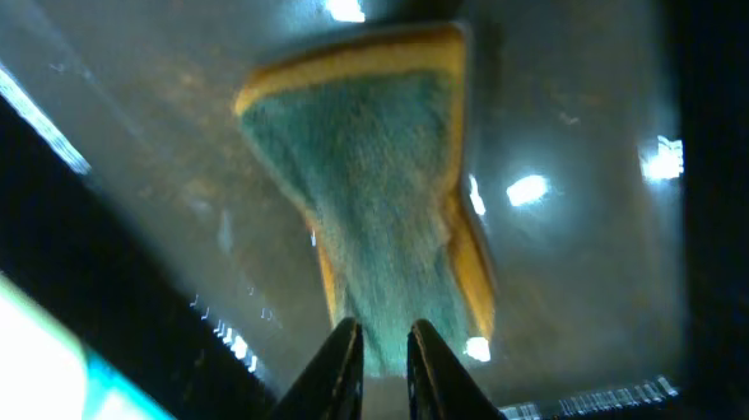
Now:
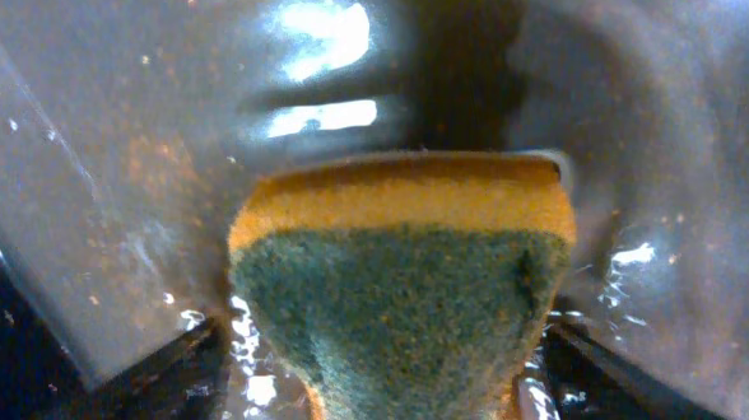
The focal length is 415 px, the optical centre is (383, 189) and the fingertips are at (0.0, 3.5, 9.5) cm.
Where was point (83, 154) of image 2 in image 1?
[119, 91]
